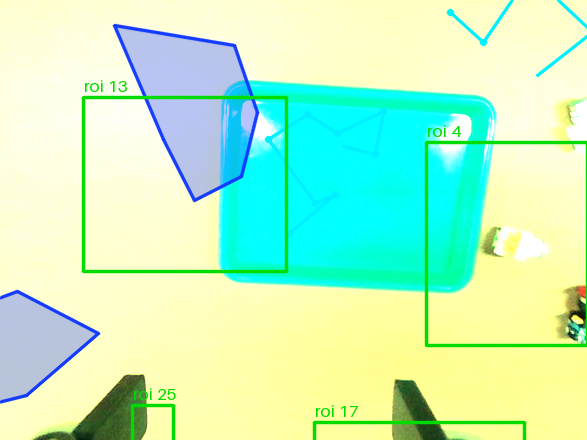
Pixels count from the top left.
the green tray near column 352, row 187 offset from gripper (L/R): 8cm right.
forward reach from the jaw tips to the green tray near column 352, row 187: 40cm.
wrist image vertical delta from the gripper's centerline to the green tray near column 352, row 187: 10cm up.
